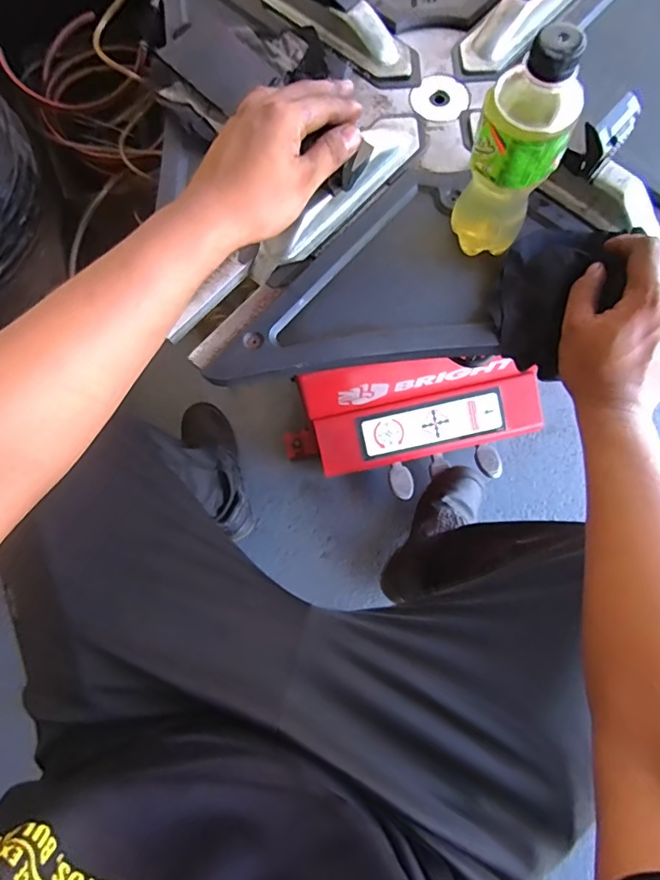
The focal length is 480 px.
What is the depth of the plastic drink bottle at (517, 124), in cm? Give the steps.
Opposite edges: (566, 23), (470, 256)
Actual size ≈ 17.4 cm
Size in the image = √((566 − 470)² + (256 − 23)²) = 252 px
Depth = focal length × actual size / size in the image = 480 × 17.4 / 252 = 33.1 cm
